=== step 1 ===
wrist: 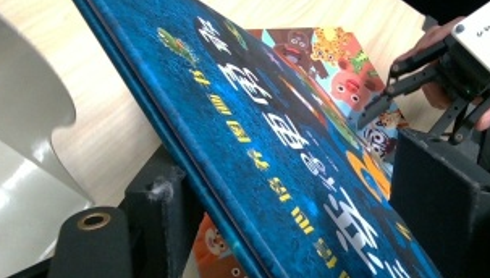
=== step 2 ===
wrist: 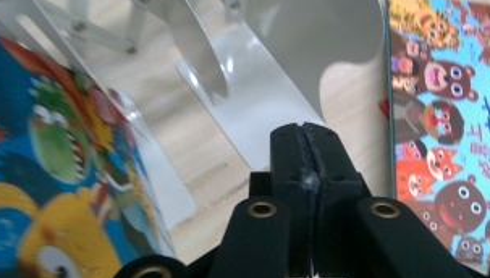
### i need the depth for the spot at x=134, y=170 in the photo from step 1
29.9 cm

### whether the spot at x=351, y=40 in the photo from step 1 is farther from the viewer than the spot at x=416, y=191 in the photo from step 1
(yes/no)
Yes

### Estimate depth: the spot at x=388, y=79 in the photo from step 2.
32.9 cm

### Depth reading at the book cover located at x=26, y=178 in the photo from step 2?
18.5 cm

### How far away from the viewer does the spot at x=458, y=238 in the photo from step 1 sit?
7.2 cm

